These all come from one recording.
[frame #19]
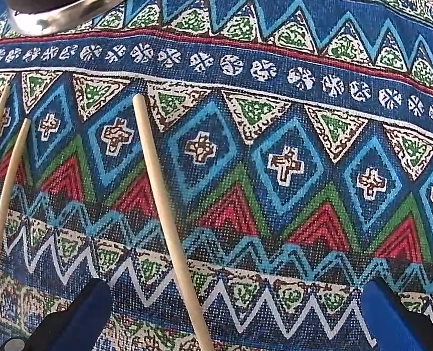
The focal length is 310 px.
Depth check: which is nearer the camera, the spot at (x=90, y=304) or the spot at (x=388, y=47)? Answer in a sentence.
From the camera's viewpoint, the closer of the spot at (x=90, y=304) and the spot at (x=388, y=47) is the spot at (x=90, y=304).
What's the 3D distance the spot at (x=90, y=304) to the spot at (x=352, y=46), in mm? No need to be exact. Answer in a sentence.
As the crow flies, the spot at (x=90, y=304) to the spot at (x=352, y=46) is 185 mm.
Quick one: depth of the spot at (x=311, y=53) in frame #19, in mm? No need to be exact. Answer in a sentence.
The z-distance from the camera to the spot at (x=311, y=53) in frame #19 is 159 mm.
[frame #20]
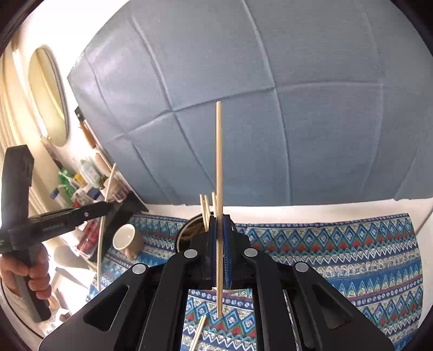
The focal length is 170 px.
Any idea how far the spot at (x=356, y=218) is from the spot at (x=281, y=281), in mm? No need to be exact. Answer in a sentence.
The actual distance between the spot at (x=356, y=218) and the spot at (x=281, y=281) is close to 425 mm.
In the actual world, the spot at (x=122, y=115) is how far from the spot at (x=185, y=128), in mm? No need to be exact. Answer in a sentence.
Measured in 3D, the distance from the spot at (x=122, y=115) to the spot at (x=185, y=128) is 192 mm.
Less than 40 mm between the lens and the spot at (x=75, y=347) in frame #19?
no
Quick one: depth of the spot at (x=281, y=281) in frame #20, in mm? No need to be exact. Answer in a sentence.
The distance from the camera to the spot at (x=281, y=281) in frame #20 is 58 mm.
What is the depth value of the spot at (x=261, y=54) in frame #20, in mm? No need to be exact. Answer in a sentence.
The distance between the lens and the spot at (x=261, y=54) in frame #20 is 197 mm.
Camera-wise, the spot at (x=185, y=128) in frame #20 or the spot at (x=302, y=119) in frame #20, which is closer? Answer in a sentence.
In the depth comparison of the spot at (x=185, y=128) in frame #20 and the spot at (x=302, y=119) in frame #20, the closer one is the spot at (x=302, y=119) in frame #20.
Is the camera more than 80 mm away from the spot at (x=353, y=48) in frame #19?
yes
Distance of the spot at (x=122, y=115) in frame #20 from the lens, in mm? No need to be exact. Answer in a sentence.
The spot at (x=122, y=115) in frame #20 lies at roughly 365 mm from the camera.
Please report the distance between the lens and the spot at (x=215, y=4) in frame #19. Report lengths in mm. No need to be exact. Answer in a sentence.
The camera is separated from the spot at (x=215, y=4) in frame #19 by 173 mm.
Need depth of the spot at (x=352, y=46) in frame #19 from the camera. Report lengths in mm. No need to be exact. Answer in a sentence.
Relative to the camera, the spot at (x=352, y=46) in frame #19 sits at a depth of 160 mm.
